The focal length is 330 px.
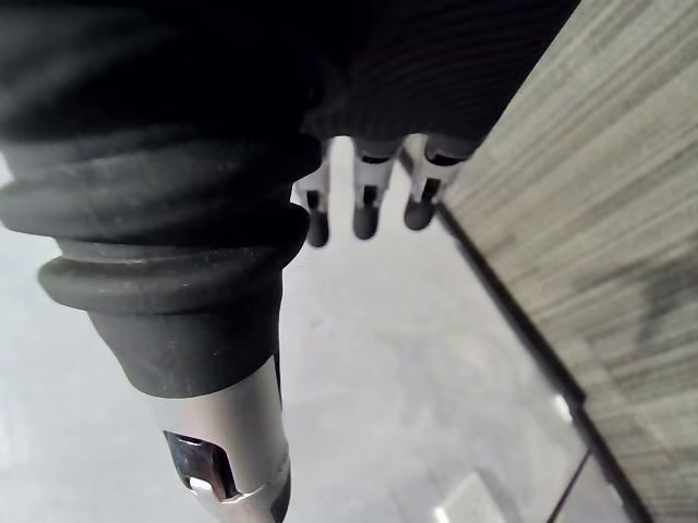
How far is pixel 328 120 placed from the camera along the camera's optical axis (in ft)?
0.27

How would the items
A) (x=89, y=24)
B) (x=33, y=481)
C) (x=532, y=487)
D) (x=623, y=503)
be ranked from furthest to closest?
1. (x=623, y=503)
2. (x=532, y=487)
3. (x=33, y=481)
4. (x=89, y=24)

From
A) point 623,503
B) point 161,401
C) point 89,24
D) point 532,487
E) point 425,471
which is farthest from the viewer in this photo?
point 623,503

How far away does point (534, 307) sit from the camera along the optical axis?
0.56 m

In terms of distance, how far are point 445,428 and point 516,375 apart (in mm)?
207

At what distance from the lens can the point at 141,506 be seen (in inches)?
8.77

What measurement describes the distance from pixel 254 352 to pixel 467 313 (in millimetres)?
547

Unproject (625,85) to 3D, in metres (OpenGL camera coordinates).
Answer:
(0.374, 0.247, -0.427)

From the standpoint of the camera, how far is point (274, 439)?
0.08 m

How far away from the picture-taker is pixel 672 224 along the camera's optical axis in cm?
41.9

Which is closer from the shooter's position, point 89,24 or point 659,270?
point 89,24

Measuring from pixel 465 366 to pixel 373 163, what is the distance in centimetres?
42.2

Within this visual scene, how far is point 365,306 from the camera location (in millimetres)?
440

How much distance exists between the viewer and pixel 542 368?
1.843 ft

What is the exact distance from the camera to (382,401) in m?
0.37

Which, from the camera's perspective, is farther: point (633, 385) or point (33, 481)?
point (633, 385)

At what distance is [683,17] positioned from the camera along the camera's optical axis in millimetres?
368

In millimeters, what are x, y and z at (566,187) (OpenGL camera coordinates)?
(342, 130, -500)

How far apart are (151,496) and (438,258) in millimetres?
526

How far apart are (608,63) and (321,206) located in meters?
0.52

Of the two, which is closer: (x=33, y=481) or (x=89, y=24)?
(x=89, y=24)

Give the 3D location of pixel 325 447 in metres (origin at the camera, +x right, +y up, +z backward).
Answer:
(-0.015, -0.166, -0.313)

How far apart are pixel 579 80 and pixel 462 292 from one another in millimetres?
353
